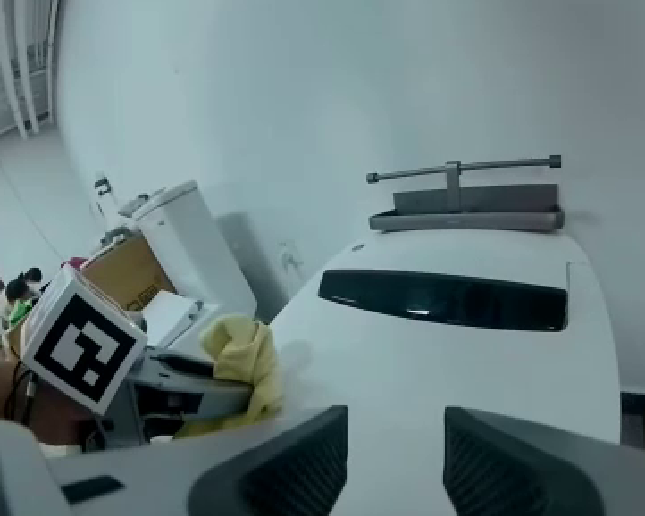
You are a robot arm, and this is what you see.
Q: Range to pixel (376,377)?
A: ~23.6 cm
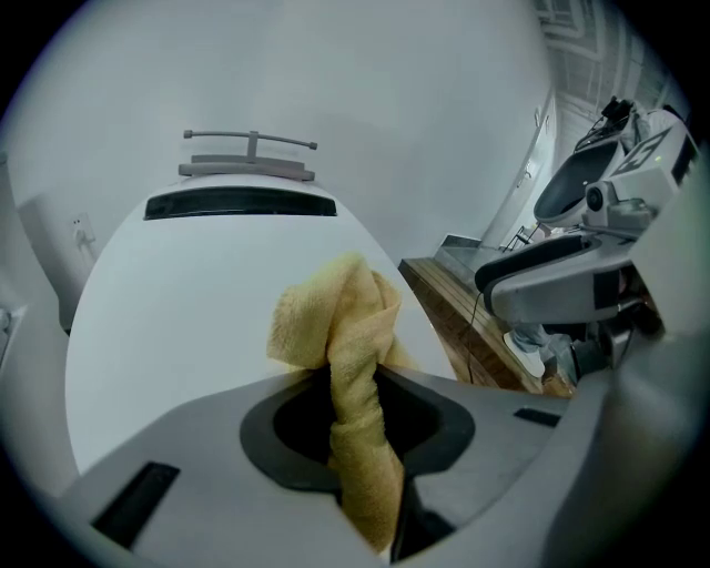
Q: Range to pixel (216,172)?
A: ~23.6 cm
